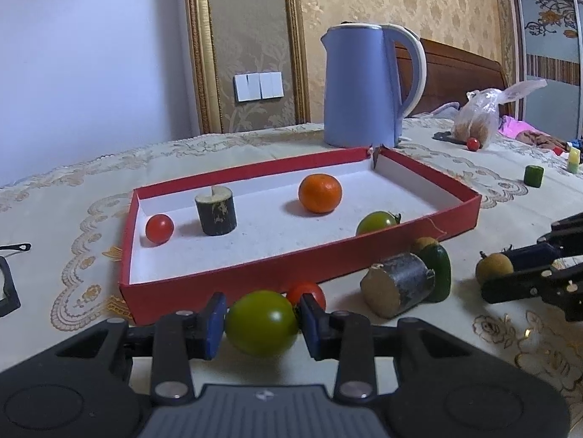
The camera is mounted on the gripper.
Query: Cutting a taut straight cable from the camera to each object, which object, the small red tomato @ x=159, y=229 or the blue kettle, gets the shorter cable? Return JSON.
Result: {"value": "the small red tomato"}
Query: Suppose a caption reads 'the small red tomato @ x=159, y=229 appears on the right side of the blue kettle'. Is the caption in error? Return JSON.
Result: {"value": "yes"}
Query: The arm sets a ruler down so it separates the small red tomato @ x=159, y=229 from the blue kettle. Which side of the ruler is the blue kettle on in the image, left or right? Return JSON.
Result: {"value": "right"}
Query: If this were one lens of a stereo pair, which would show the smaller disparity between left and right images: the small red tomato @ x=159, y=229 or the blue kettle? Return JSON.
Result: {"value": "the blue kettle"}
